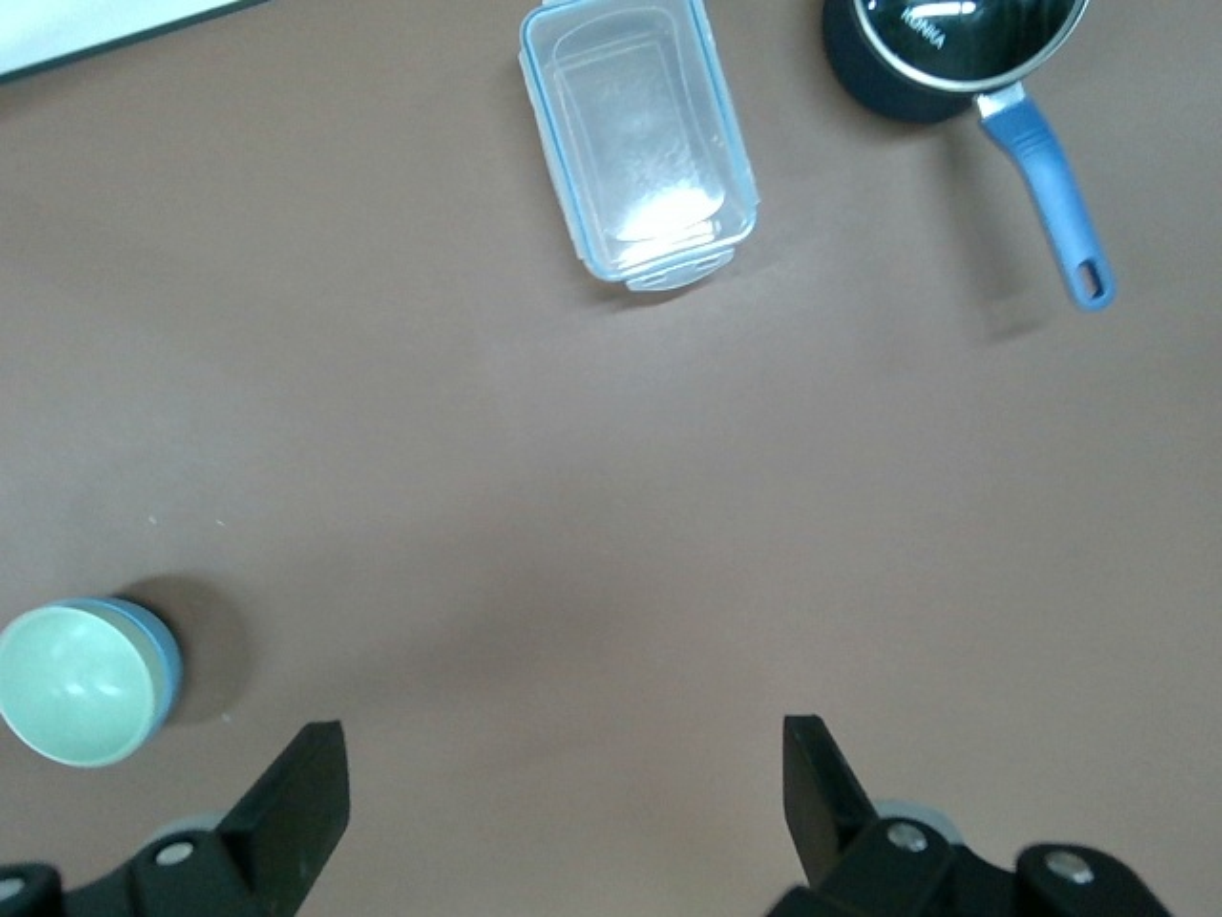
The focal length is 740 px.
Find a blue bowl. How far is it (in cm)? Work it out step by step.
Position in the image: (165, 656)
Opposite edges: (91, 598), (91, 767)
Size in the image = 767 - 598 = 169 px
True size ≈ 13.4 cm
Distance = focal length × true size / size in the image = 740 × 13.4 / 169 = 58.7 cm
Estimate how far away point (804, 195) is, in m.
0.60
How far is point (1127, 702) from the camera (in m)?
0.65
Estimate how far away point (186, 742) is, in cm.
66.2
